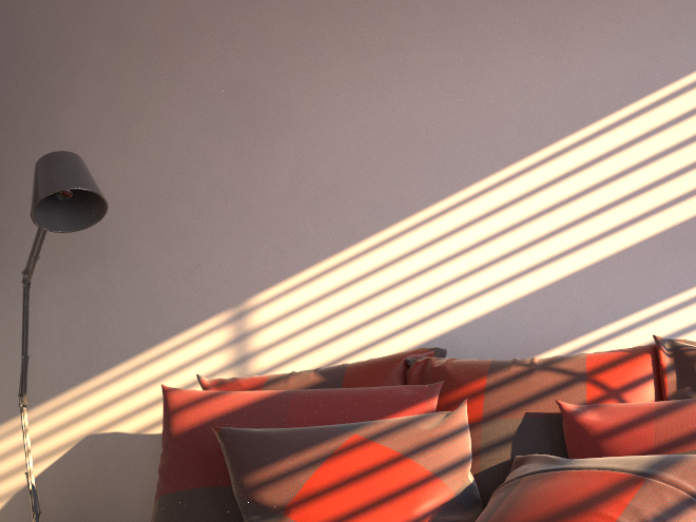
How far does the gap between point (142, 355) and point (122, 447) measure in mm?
318

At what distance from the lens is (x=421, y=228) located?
2.77 meters

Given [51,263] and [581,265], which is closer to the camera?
[581,265]

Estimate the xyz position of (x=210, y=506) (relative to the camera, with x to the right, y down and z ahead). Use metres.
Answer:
(-0.32, 0.57, 2.19)

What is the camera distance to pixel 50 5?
3.32 metres

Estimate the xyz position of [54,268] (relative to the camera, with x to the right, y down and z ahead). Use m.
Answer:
(-1.01, 0.03, 3.29)

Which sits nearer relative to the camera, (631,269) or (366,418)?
(366,418)

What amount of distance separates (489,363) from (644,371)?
398mm

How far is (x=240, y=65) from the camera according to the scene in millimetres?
3026

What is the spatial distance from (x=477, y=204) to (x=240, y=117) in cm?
83

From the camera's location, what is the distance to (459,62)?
9.00 ft

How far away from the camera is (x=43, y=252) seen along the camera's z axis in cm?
330

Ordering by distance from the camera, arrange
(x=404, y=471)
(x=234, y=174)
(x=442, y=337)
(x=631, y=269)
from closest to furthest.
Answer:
(x=404, y=471) → (x=631, y=269) → (x=442, y=337) → (x=234, y=174)

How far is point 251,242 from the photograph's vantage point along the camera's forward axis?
299cm

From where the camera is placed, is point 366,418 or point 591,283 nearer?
point 366,418

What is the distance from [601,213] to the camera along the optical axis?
2.57 m

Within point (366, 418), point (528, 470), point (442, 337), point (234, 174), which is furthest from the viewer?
point (234, 174)

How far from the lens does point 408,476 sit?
6.66 ft

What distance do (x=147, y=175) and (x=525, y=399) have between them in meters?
1.54

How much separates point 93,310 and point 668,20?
2.04 meters

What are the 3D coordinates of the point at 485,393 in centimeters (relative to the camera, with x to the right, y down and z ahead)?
(35, 34, 233)

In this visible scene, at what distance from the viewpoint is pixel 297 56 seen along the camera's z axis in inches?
116

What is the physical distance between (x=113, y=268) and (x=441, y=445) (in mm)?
1514
